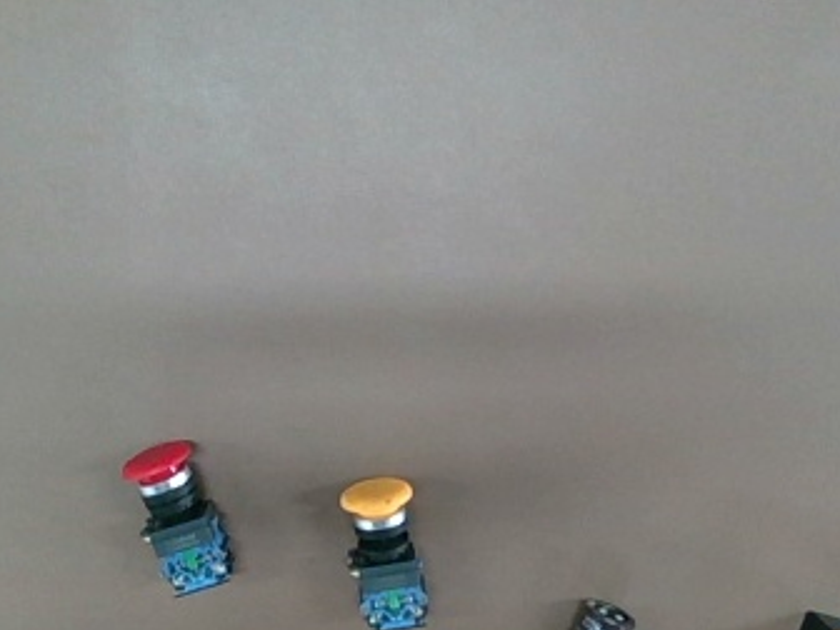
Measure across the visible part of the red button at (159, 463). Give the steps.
Real size ~ 3.7 cm
Endpoints: (128, 479), (193, 447)
Size in the image = sqrt((193 - 128)**2 + (479 - 447)**2) = 72 px
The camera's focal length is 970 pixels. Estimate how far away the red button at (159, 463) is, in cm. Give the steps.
Depth = focal length * real size / size in the image = 970 * 3.7 / 72 = 49.8 cm
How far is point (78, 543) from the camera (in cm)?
54.5
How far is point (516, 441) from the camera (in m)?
0.537
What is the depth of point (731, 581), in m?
0.558
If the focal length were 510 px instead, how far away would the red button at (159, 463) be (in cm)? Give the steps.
Depth = focal length * real size / size in the image = 510 * 3.7 / 72 = 26.2 cm
